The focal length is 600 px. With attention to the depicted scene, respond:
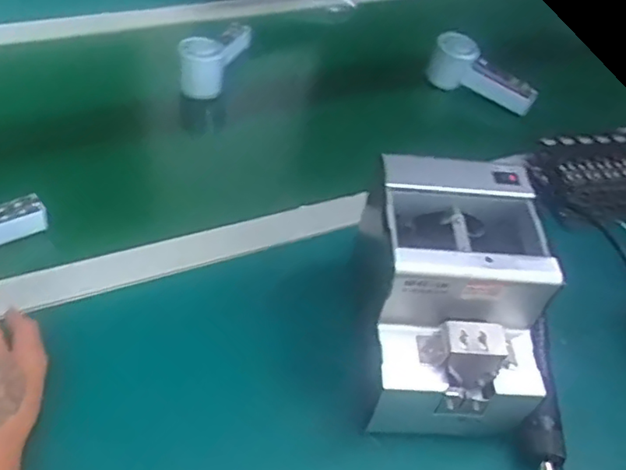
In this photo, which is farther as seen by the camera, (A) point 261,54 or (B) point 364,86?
(A) point 261,54

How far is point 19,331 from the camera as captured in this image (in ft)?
1.555

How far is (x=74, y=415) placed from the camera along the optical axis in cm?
51.8

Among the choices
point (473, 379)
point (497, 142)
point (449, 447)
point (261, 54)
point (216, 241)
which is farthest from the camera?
point (261, 54)

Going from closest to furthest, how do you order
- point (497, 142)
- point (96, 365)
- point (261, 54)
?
point (96, 365) → point (497, 142) → point (261, 54)

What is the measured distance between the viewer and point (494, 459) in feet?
1.556

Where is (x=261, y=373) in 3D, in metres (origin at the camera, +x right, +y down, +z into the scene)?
(-0.048, 0.129, 0.563)

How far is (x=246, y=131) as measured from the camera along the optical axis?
1.132 meters

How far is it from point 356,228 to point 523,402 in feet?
0.783

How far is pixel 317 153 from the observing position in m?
1.088

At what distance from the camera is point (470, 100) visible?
2.539 ft

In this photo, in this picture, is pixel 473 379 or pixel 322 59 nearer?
pixel 473 379

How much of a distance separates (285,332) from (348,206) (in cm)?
14.4

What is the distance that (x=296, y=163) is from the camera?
1145mm

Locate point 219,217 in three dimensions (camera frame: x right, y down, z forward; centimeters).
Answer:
(-20.7, -3.9, 134.5)

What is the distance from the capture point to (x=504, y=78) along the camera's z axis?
763 mm

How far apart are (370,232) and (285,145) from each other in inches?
21.61

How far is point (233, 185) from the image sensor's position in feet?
4.137

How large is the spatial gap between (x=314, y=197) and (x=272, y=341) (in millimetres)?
635

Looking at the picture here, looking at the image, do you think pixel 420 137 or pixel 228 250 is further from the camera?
pixel 420 137

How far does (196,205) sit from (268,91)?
386 mm

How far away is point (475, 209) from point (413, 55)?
345mm

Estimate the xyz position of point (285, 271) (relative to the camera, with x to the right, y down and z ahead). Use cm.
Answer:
(-2.7, 3.6, 59.5)
